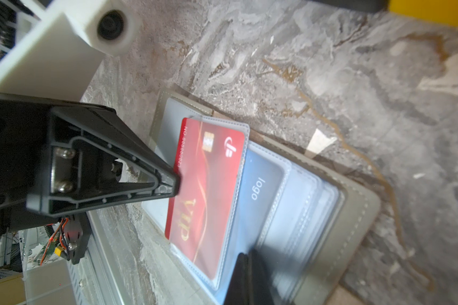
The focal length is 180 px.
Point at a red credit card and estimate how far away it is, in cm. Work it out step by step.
Position in the image: (208, 157)
Opposite edges: (187, 258), (215, 125)
Size in pixels = sqrt((215 - 187)**2 + (258 - 125)**2) = 136 px
Actual size ~ 8.8 cm
Distance = focal length * actual size / size in pixels = 180 * 8.8 / 136 = 11.6 cm
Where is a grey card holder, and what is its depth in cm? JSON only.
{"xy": [357, 205], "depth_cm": 7.4}
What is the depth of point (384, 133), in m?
0.072
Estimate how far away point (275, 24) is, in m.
0.100
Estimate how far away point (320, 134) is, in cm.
8.5
